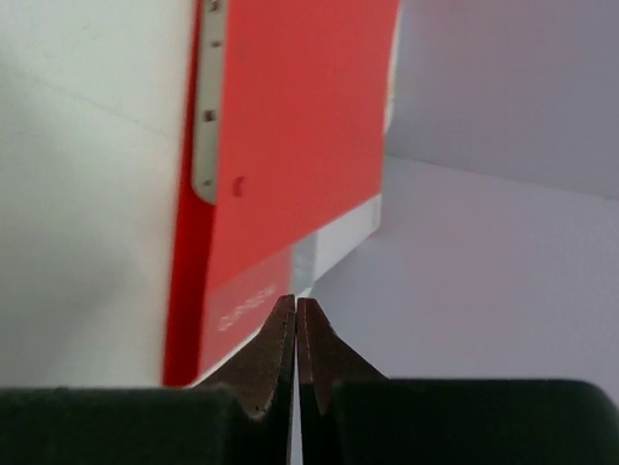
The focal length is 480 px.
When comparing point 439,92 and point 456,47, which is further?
point 439,92

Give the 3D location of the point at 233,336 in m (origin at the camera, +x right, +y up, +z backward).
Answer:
(-0.033, -0.046, -0.209)

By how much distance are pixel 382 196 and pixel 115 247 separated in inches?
15.66

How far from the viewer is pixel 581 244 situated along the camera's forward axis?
0.460 meters

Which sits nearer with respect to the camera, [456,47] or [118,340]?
[118,340]

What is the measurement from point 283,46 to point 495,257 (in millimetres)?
326

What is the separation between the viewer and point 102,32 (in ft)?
0.400

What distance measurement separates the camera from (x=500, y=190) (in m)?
0.518

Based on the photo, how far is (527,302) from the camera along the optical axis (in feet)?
1.373

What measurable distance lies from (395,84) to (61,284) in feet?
1.447

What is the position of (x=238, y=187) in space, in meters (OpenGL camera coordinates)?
(-0.028, 0.018, -0.190)

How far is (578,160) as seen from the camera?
0.489 metres

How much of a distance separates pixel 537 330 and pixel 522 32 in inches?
10.28

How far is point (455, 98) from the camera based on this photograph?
0.492m

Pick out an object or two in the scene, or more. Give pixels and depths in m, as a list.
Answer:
- flat red plastic folder (294,120): 0.237 m

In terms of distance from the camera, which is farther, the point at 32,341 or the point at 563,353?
the point at 563,353

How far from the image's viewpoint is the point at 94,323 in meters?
0.145

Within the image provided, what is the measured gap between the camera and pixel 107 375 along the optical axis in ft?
0.516
